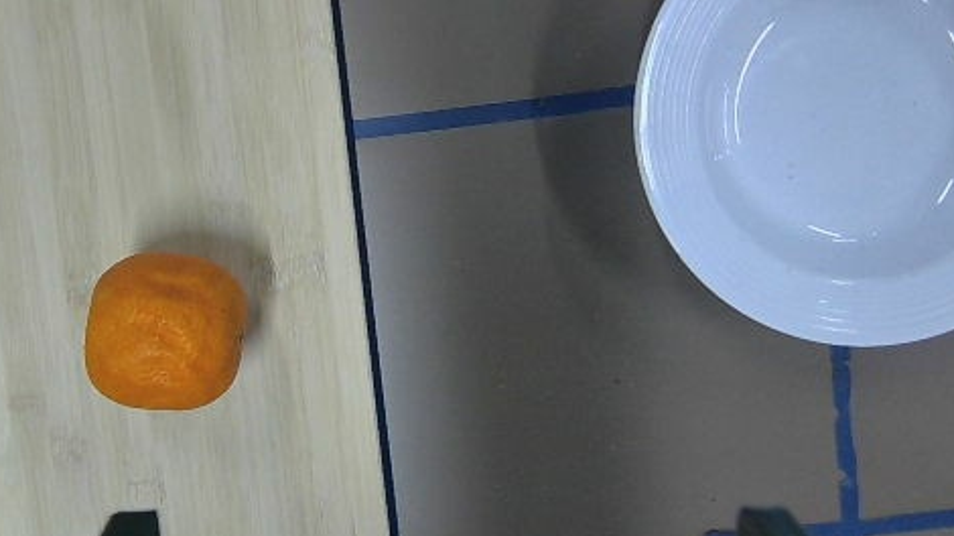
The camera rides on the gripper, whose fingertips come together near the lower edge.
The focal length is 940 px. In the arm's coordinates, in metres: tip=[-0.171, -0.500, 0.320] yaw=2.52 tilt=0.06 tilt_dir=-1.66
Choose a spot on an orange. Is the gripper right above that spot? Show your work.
Orange: pixel (167, 329)
Going straight down, the gripper lands at: (416, 269)
Offset right in the image ≈ -0.111 m
Offset up in the image ≈ -0.014 m
Image right, in the arm's axes = (cos(yaw), sin(yaw)) = (cos(2.52), sin(2.52)) = (-0.813, 0.582)
Image up, in the arm's axes = (-sin(yaw), cos(yaw)) = (-0.582, -0.813)
Move = offset right × image right + offset up × image up = -0.111 × (-0.813, 0.582) + (-0.014) × (-0.582, -0.813) = (0.098, -0.053) m
New position = tip + move = (-0.171, -0.500) + (0.098, -0.053) = (-0.073, -0.553) m
Distance to move = √(0.098² + (-0.053)²) = 0.111 m
Lined up (within 0.02 m)? 0.111 ≥ 0.02, so no
